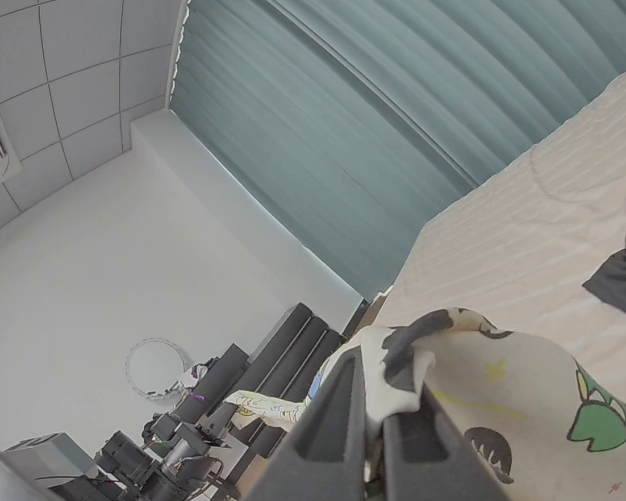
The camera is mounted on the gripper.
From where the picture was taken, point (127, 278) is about 2.45 metres away.
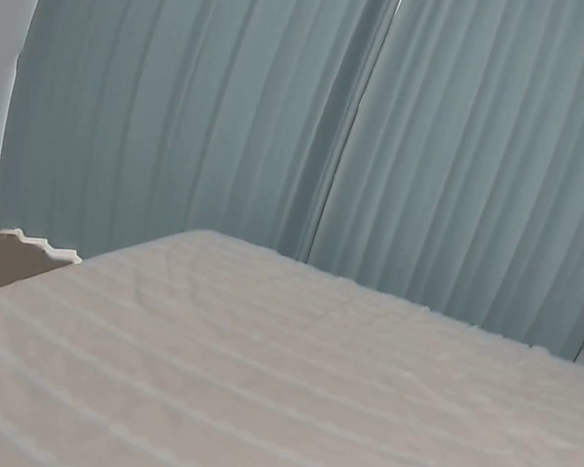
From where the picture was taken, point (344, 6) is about 1.31 metres away.
